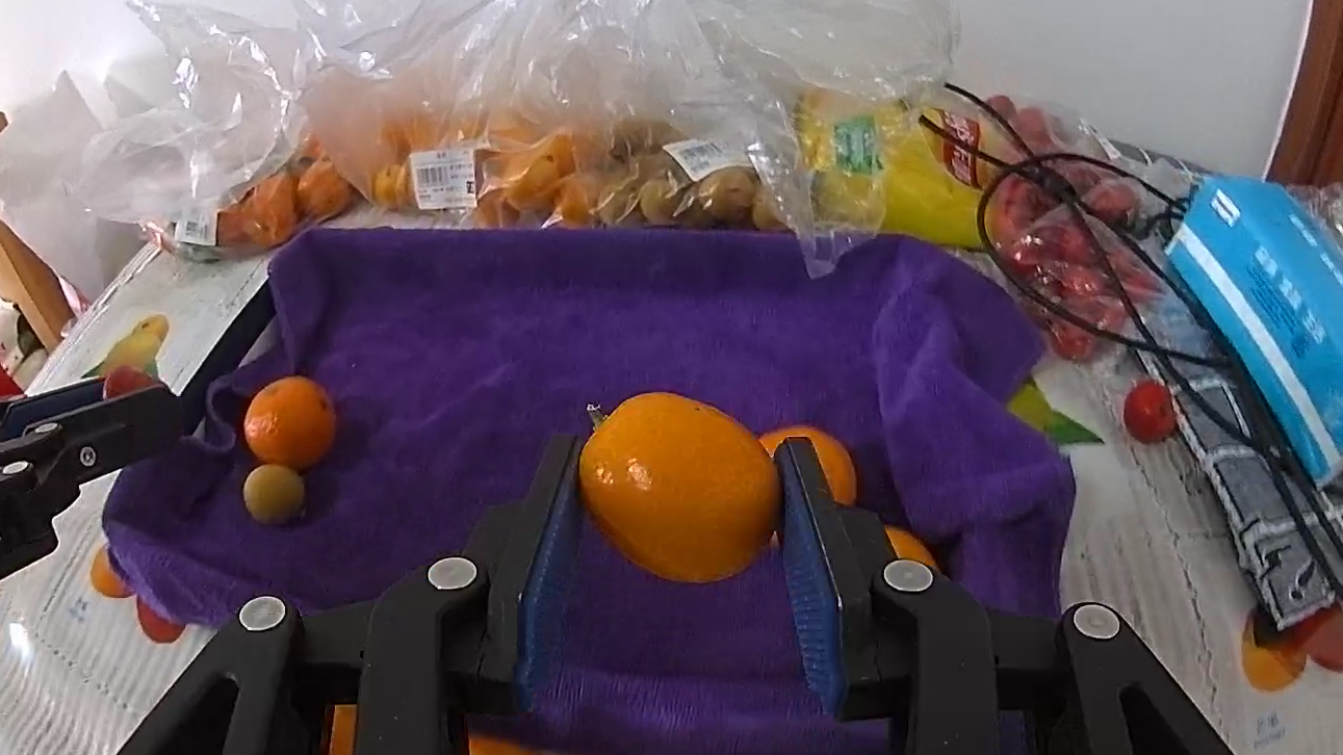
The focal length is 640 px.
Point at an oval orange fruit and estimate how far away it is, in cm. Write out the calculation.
Pixel: (679, 489)
Endpoints: (594, 431), (765, 546)
Size in pixels = √((765 − 594)² + (546 − 431)²) = 206 px
Actual size ≈ 3.5 cm
Depth = focal length × actual size / size in pixels = 640 × 3.5 / 206 = 10.9 cm
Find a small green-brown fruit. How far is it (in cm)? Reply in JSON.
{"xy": [274, 494], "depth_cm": 20.5}
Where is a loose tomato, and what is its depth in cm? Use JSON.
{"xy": [1150, 411], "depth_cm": 21.9}
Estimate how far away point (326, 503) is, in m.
0.221
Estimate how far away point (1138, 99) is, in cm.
37.7
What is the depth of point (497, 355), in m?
0.284
